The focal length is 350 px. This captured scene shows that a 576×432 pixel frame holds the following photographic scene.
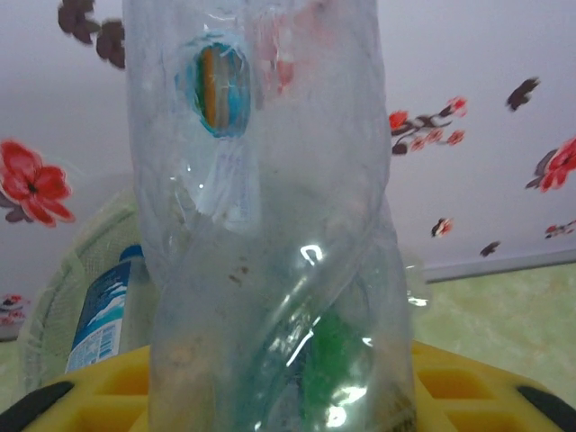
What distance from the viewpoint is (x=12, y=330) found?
0.53 meters

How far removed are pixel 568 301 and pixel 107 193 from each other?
747mm

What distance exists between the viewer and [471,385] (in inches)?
2.62

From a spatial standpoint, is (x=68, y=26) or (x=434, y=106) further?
(x=434, y=106)

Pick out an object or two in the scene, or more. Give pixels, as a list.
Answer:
- green bottle (334, 351)
- crumpled clear plastic bottle (270, 226)

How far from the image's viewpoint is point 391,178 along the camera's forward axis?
1.597ft

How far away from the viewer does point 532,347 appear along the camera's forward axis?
54.2 centimetres

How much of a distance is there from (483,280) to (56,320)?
25.39 inches

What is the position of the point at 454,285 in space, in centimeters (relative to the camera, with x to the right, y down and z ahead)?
(29.2, 12.3, 61.9)

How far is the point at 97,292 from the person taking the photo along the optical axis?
0.810 feet

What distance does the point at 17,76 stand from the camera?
0.31 meters

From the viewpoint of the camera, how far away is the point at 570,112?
1.534 ft

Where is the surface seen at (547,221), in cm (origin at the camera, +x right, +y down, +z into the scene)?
(46.7, 1.1, 63.0)

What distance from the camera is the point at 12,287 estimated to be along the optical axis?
1.597ft

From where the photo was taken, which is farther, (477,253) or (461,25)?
(477,253)

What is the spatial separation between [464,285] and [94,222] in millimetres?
587

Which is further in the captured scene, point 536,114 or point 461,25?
point 536,114

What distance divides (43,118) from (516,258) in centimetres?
78.2
